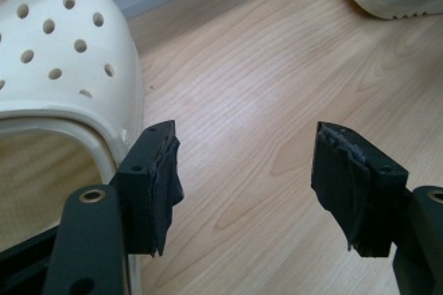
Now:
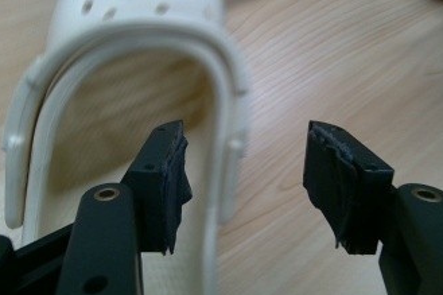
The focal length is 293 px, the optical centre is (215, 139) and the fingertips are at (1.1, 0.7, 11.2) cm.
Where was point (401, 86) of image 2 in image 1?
[336, 105]
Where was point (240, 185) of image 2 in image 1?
[174, 230]
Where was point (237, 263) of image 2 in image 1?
out of view
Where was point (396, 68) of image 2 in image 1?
[329, 87]
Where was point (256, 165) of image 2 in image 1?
[190, 206]
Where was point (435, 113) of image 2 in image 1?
[371, 127]
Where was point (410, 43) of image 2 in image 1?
[341, 61]
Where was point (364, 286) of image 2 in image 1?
out of view
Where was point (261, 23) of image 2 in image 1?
[189, 60]
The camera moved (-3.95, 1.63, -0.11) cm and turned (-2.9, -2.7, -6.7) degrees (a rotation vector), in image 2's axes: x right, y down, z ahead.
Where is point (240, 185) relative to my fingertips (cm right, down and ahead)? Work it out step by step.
Same point in image 1: (174, 230)
Lens distortion: small
Corrected for the turn = (174, 230) rotated by (2.9, 2.7, 6.7) degrees = (179, 209)
Disparity in x = 179 - 240 = -61 px
Pixels from centre = 179 - 215 = -36 px
Depth = (focal length * move right - pixels from centre * move ahead) / disparity = (293 * (-3.95) - (-36) * (-0.11)) / (-61) = (-1157.35 - 3.96) / (-61) = -1161.31 / (-61) = 19.0 cm
Right of the camera = (x - centre x) * depth / focal length = (240 - 215) * 19.0 / 293 = 1.6 cm
Down from the camera = (y - centre y) * depth / focal length = (185 - 139) * 19.0 / 293 = 3.0 cm
From the fingertips = (right, down, depth) - fingertips = (1.6, 3.0, 19.0) - (1.1, 0.7, 11.2) = (0.5, 2.3, 7.8) cm
Between the fingers? no
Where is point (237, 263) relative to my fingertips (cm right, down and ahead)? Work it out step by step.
Same point in image 1: out of view, so can't triangulate
Depth ~ 17.2 cm
Right of the camera = (x - centre x) * depth / focal length = (237 - 215) * 17.2 / 293 = 1.3 cm
Down from the camera = (y - centre y) * depth / focal length = (263 - 139) * 17.2 / 293 = 7.3 cm
From the fingertips = (right, down, depth) - fingertips = (1.3, 7.3, 17.2) - (1.1, 0.7, 11.2) = (0.2, 6.6, 6.0) cm
Between the fingers? no
